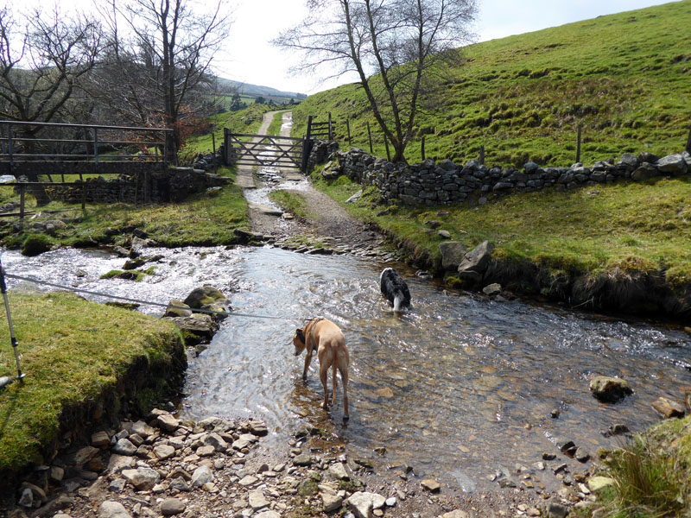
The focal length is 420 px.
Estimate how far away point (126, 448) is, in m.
5.320
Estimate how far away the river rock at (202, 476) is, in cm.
498.8
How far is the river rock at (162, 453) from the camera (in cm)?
540.2
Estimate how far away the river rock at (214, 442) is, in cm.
566.8
